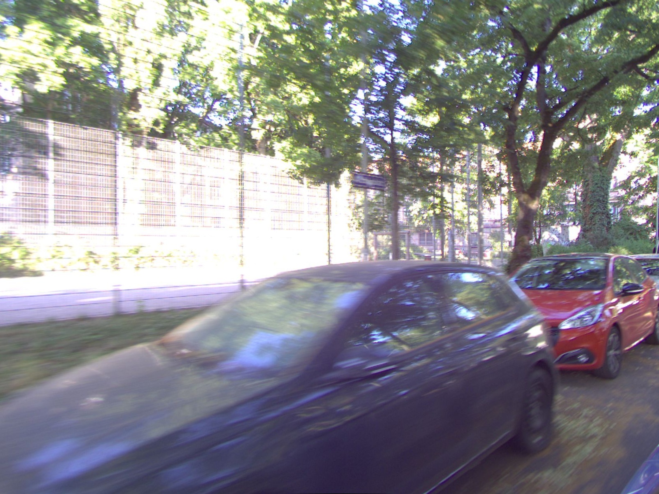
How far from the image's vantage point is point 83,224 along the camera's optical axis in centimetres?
2187

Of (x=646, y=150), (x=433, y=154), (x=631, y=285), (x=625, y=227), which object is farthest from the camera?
(x=646, y=150)

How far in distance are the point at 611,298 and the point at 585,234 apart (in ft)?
69.2

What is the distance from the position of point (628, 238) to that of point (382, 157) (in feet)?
68.4

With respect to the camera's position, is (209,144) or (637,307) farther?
(209,144)

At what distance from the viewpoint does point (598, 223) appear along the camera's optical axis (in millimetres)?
21833

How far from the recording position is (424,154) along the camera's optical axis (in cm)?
981

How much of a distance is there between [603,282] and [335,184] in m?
5.34

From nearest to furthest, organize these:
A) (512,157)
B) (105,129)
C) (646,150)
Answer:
(105,129), (512,157), (646,150)

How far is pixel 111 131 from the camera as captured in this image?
303 inches

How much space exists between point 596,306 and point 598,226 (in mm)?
20743

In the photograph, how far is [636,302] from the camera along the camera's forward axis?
543cm

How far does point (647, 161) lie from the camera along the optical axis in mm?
28222

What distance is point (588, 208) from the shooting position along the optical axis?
2238 centimetres

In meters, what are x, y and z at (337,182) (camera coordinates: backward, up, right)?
(-8.90, 1.36, 0.20)

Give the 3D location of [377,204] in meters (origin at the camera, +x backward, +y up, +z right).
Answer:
(-10.41, 1.05, 1.22)

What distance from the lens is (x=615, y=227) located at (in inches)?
956

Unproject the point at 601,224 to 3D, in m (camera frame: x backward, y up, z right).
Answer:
(-21.72, 1.17, 14.82)

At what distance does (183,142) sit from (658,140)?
34893mm

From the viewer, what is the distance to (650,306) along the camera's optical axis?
579 cm

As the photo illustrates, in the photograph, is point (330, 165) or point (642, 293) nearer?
point (642, 293)

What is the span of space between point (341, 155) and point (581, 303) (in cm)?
600

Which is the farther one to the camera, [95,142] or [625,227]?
[625,227]
